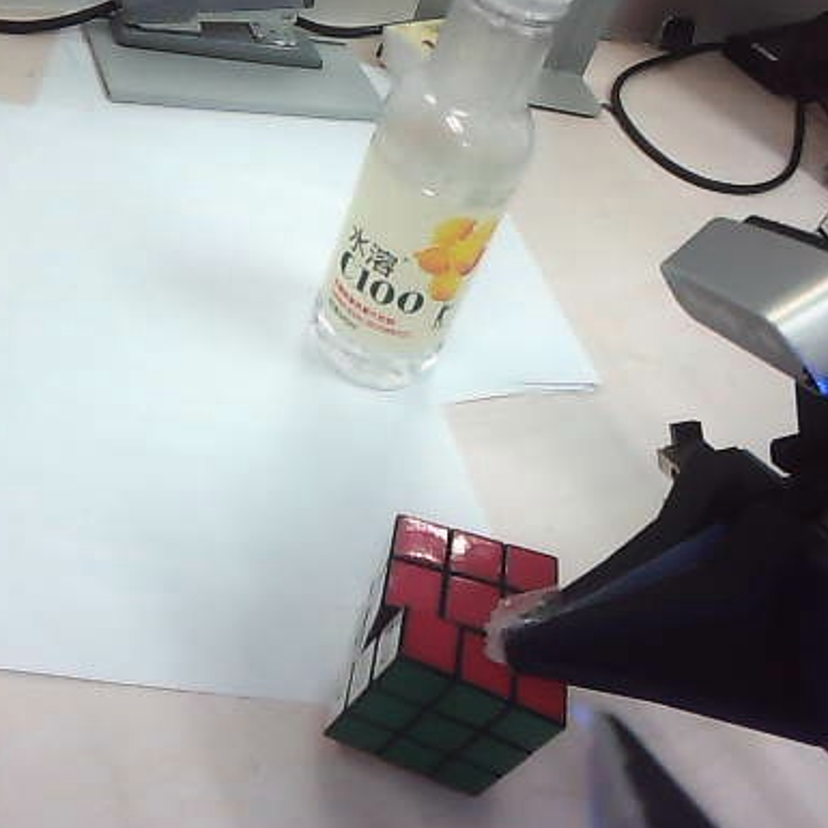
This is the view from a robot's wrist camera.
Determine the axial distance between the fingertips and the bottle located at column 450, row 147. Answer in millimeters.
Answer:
298 millimeters
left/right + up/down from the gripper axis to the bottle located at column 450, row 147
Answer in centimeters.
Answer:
4 centimeters to the right and 4 centimeters down
